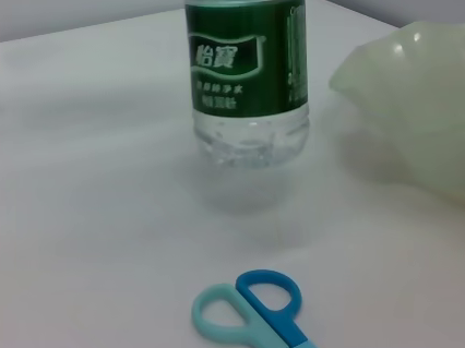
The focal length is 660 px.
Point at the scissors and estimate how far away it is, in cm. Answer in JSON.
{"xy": [271, 331], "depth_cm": 28.8}
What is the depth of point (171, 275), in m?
0.34
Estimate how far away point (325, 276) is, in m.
0.33
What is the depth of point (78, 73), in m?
0.63
